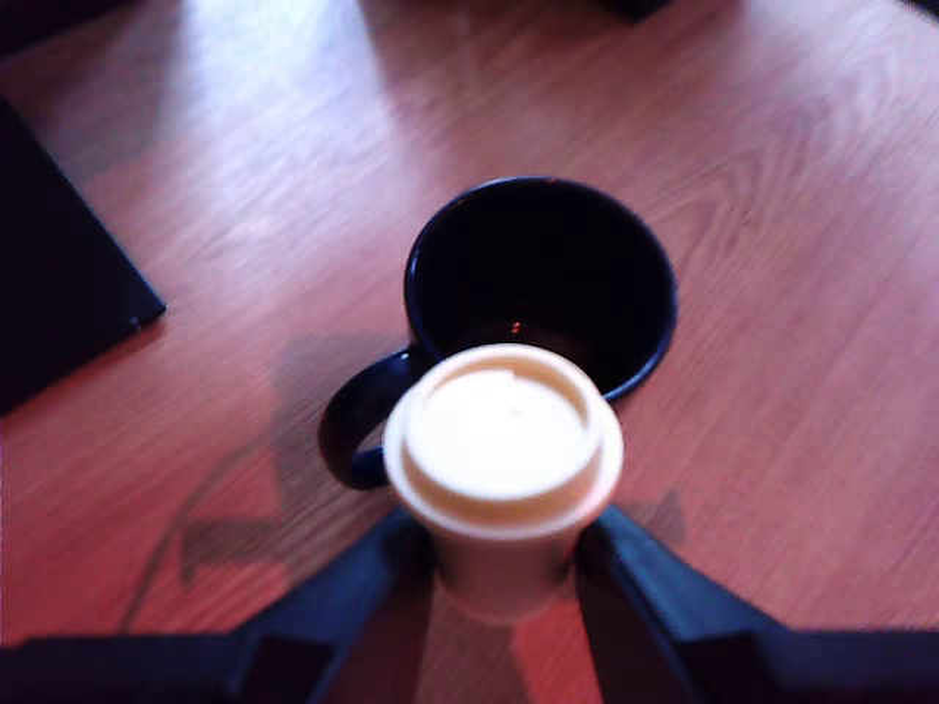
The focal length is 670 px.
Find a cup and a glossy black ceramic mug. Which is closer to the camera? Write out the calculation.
Cup: pixel (503, 443), depth: about 9.1 cm
Glossy black ceramic mug: pixel (530, 260), depth: about 24.8 cm
Comparison: 9.1 < 24.8
Closer: cup
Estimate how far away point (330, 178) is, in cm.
33.0
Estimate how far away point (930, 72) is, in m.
0.384
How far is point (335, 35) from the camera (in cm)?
37.6
